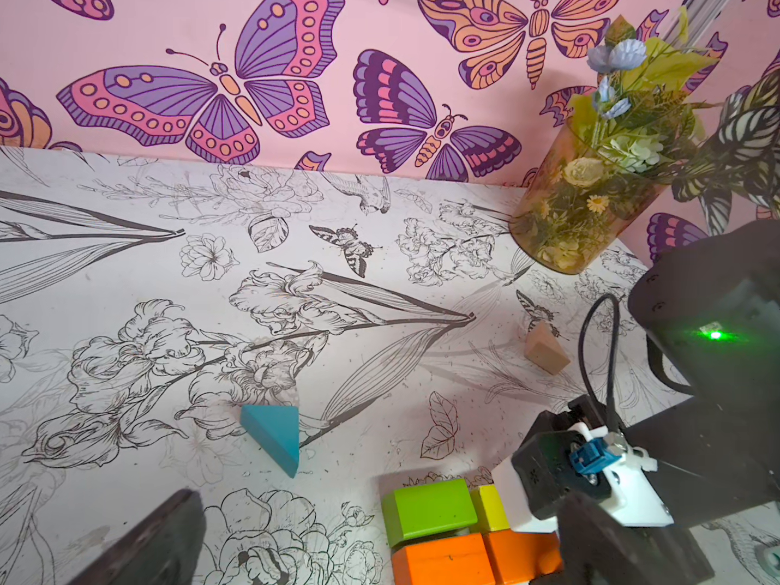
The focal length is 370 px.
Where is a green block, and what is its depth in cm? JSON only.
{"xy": [427, 510], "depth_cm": 26.0}
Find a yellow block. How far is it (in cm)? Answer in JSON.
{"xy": [493, 521], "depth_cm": 27.1}
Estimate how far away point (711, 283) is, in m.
0.17
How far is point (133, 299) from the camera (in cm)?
32.6
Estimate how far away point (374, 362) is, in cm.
36.4
